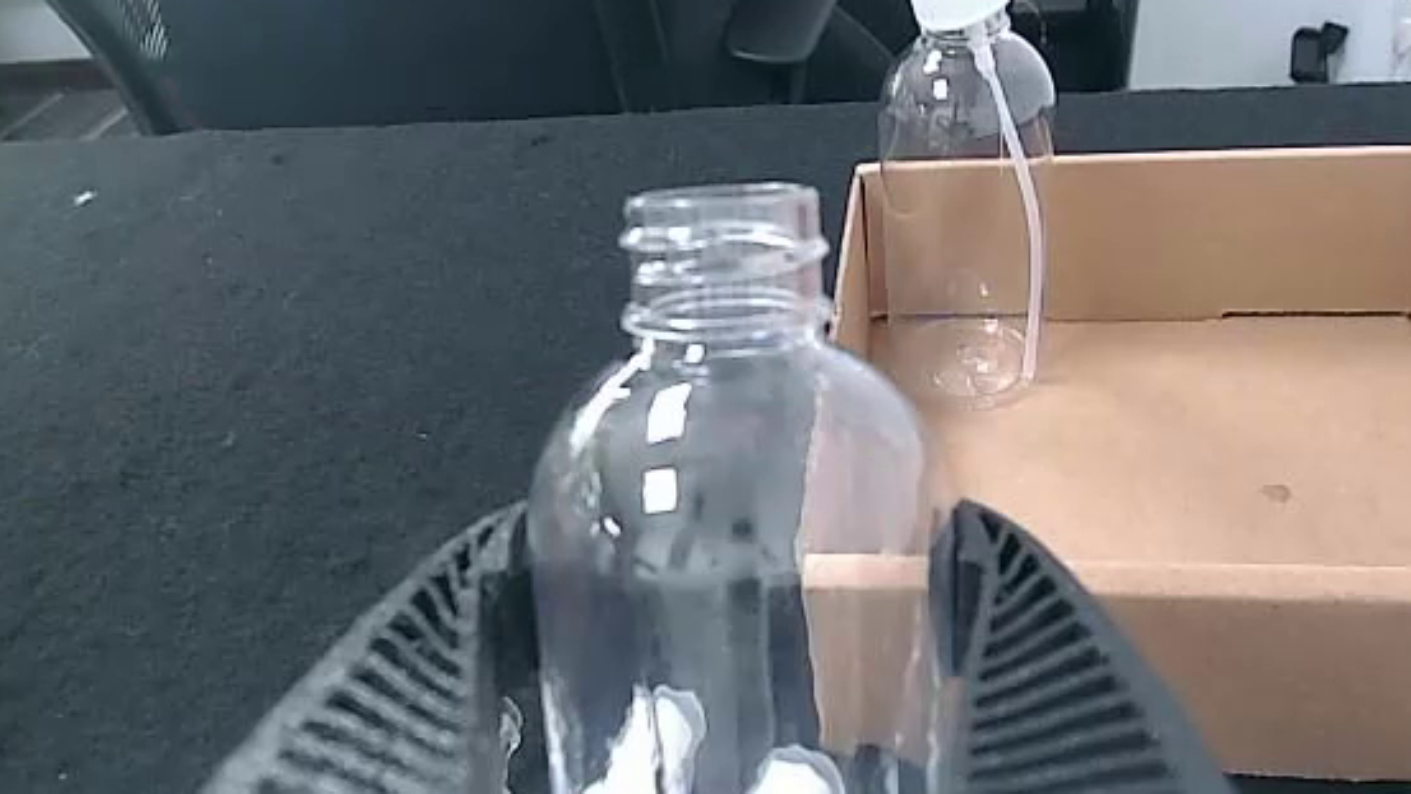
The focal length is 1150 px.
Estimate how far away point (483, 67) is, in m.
0.80
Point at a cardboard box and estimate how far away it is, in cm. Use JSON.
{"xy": [1289, 440], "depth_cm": 29.5}
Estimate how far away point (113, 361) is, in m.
0.41
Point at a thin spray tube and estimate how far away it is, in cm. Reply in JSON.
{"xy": [975, 31], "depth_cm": 27.0}
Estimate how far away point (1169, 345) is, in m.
0.33
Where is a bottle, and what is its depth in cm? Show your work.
Location: (970, 88)
Endpoints: (882, 109), (1053, 104)
Size in pixels = √((1053 − 882)² + (109 − 104)²) = 171 px
True size ≈ 4.2 cm
Depth = focal length × true size / size in pixels = 1150 × 4.2 / 171 = 28.2 cm
